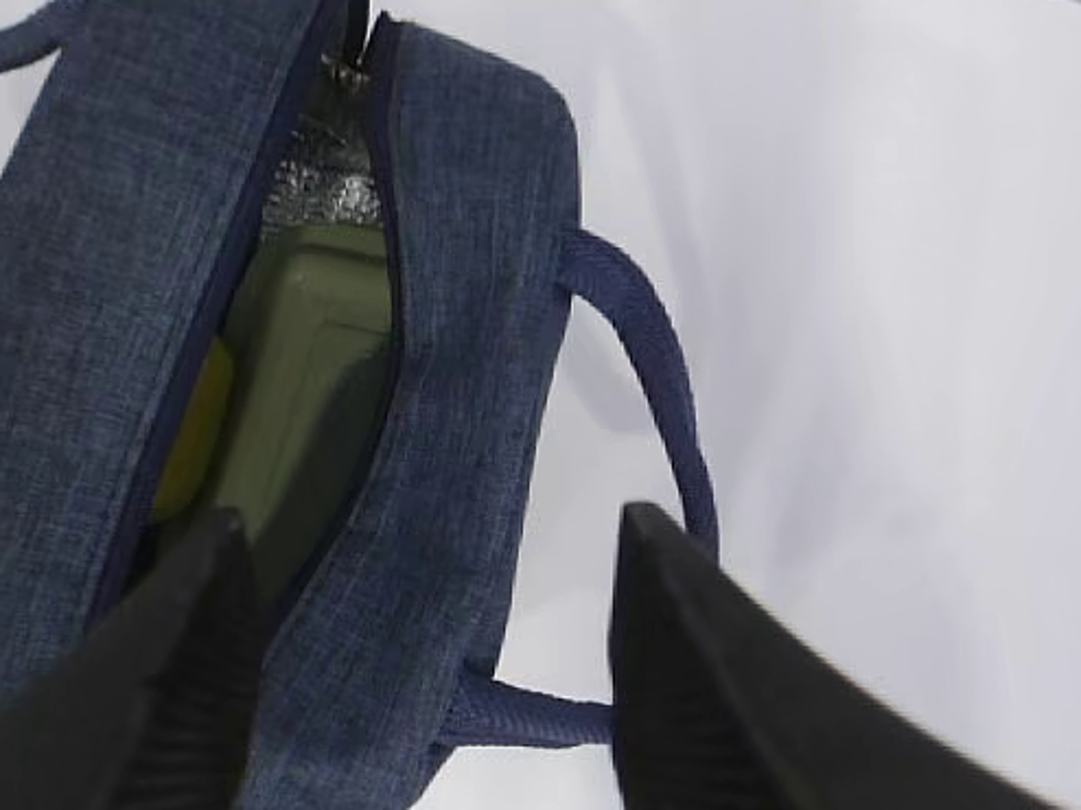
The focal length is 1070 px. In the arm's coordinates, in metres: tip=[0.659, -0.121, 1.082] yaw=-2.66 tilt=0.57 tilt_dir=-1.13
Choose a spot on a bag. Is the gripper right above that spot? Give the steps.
Bag: at (53, 263)
Spot straight below the gripper: (403, 542)
Offset right in the picture ≈ -0.078 m
Offset up in the picture ≈ 0.062 m
Picture right, in the arm's axes = (cos(yaw), sin(yaw)) = (cos(-2.66), sin(-2.66)) = (-0.886, -0.463)
Picture up, in the arm's axes = (-sin(yaw), cos(yaw)) = (0.463, -0.886)
Move = offset right × picture right + offset up × picture up = -0.078 × (-0.886, -0.463) + 0.062 × (0.463, -0.886) = (0.098, -0.019) m
New position = tip + move = (0.659, -0.121) + (0.098, -0.019) = (0.757, -0.140) m
Distance to move = √(0.098² + (-0.019)²) = 0.100 m
Lined up (within 0.02 m)? 0.100 ≥ 0.02, so no
